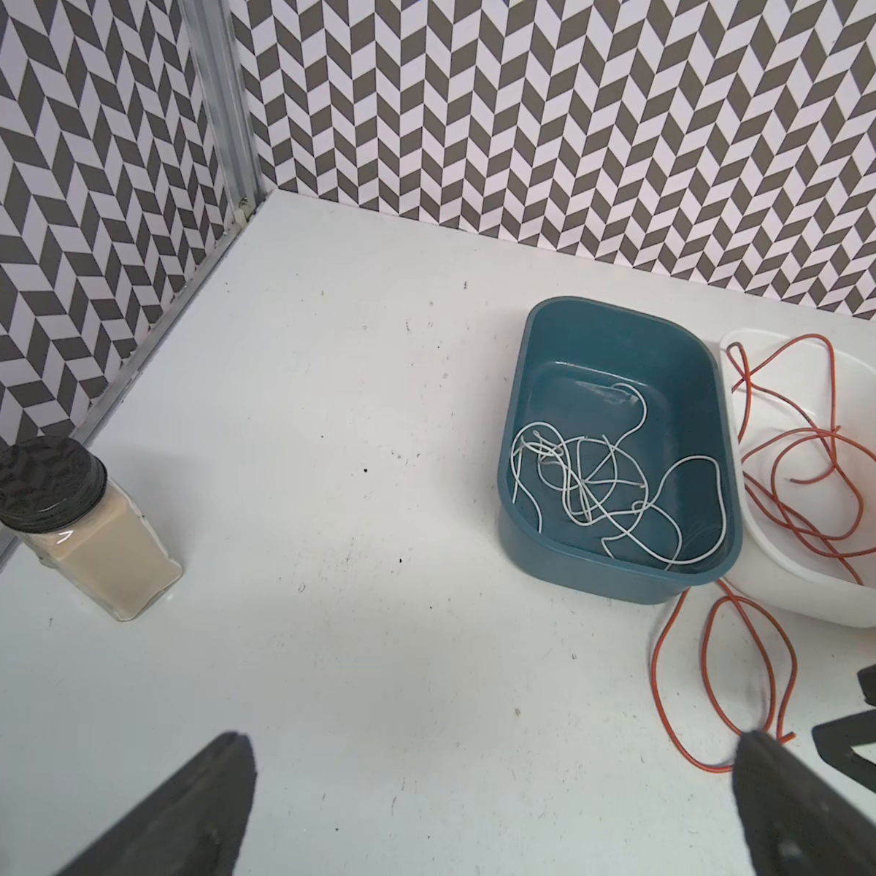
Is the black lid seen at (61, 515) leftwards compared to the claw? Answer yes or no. yes
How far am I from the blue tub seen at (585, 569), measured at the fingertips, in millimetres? 241mm away.
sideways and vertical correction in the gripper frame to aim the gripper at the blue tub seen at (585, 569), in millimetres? The in-plane displacement from the gripper axis to the blue tub seen at (585, 569) amounts to 82mm to the right and 113mm down.
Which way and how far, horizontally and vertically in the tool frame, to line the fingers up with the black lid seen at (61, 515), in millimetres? The gripper should go 199mm to the left and 42mm down.
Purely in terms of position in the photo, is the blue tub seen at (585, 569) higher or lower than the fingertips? In the photo, the blue tub seen at (585, 569) appears higher than the fingertips.
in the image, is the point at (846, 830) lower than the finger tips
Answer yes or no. Yes.
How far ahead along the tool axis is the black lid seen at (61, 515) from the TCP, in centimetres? It's 14.7cm.
